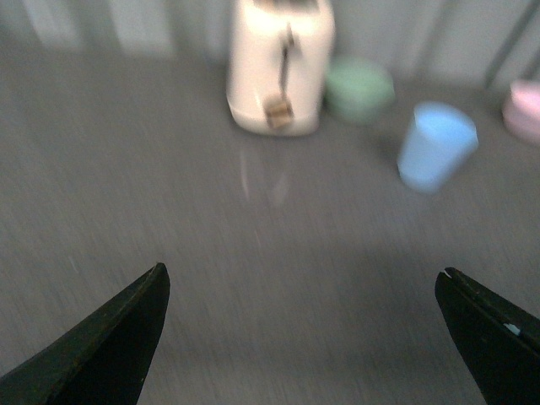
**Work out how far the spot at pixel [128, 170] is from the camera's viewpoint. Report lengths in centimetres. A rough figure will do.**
approx. 40 centimetres

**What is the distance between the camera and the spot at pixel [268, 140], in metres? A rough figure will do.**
approx. 0.47 metres

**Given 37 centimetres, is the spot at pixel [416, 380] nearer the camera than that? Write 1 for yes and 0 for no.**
1

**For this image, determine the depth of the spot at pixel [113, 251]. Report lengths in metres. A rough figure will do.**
approx. 0.32 metres

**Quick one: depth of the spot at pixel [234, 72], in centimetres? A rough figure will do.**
approx. 45 centimetres

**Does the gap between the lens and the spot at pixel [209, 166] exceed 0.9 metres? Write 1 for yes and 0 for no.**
0

